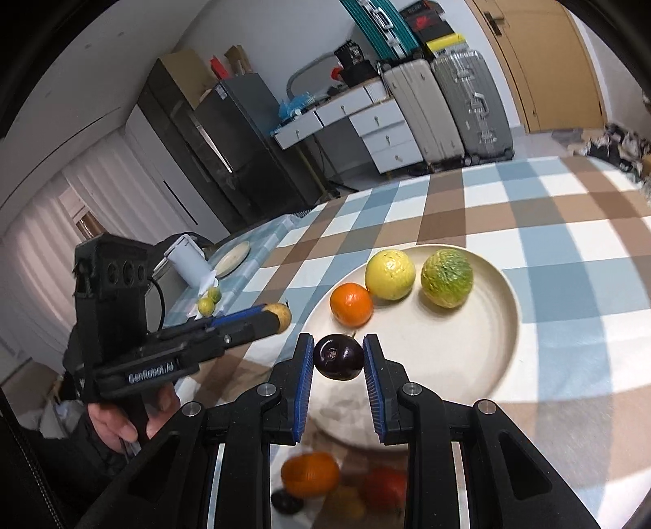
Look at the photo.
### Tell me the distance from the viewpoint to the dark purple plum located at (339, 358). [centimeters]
Estimated at 10.7cm.

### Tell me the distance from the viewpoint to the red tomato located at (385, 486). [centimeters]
Estimated at 10.8cm.

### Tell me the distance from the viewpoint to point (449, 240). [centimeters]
Estimated at 27.5cm.

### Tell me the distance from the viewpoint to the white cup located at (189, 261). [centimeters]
Estimated at 100.7cm.

